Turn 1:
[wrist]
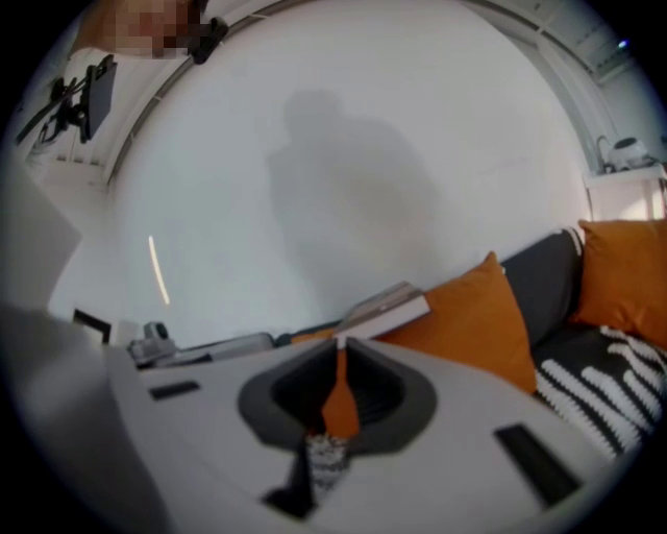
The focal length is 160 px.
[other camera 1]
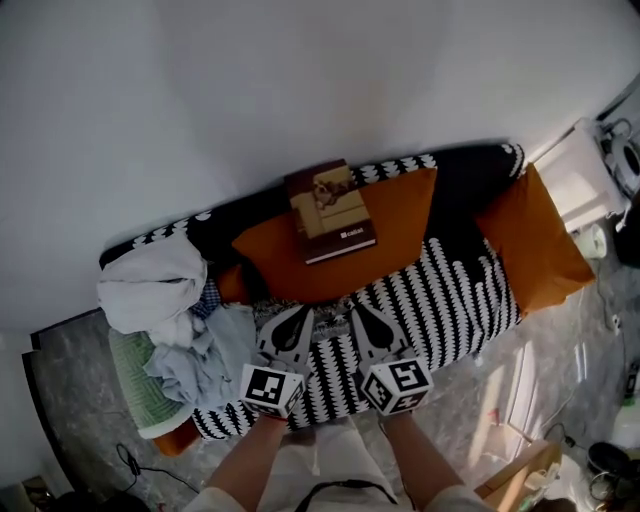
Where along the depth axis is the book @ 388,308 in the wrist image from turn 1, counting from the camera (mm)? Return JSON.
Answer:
{"result_mm": 241}
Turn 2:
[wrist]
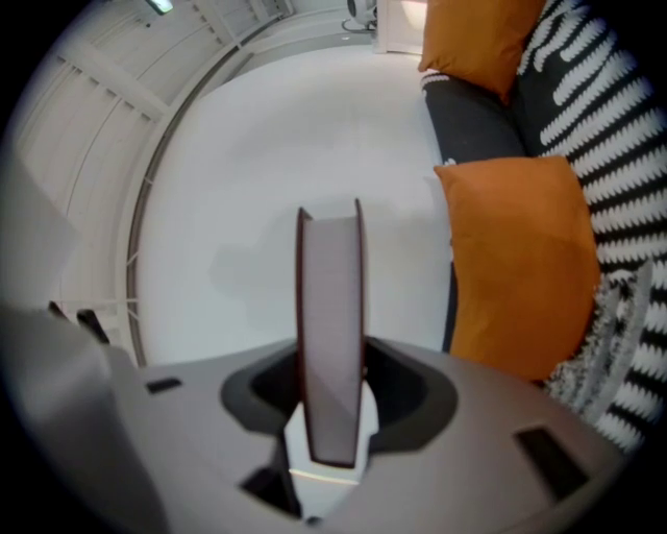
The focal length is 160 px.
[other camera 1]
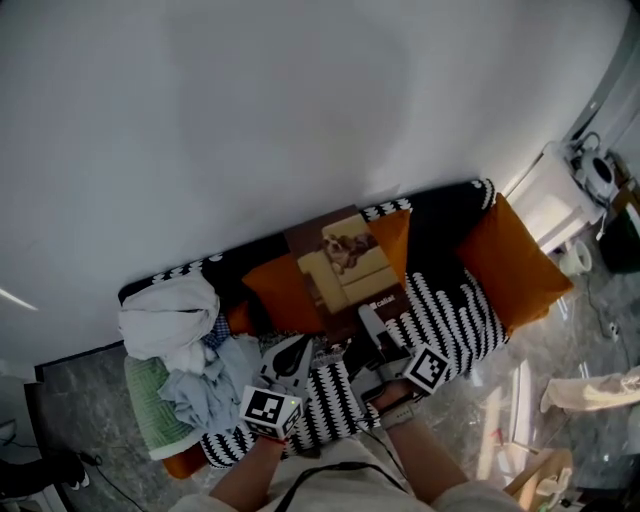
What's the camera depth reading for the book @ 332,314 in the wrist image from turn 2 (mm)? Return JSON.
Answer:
{"result_mm": 85}
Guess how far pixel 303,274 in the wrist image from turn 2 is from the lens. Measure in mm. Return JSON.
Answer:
{"result_mm": 92}
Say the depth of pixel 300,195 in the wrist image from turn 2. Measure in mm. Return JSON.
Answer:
{"result_mm": 513}
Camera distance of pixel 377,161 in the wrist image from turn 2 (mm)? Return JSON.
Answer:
{"result_mm": 473}
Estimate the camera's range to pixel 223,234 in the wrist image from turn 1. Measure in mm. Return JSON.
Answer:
{"result_mm": 523}
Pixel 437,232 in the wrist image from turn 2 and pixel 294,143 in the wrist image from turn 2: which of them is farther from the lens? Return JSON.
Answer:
{"result": "pixel 294,143 in the wrist image from turn 2"}
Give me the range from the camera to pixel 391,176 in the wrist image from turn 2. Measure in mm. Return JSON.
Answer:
{"result_mm": 462}
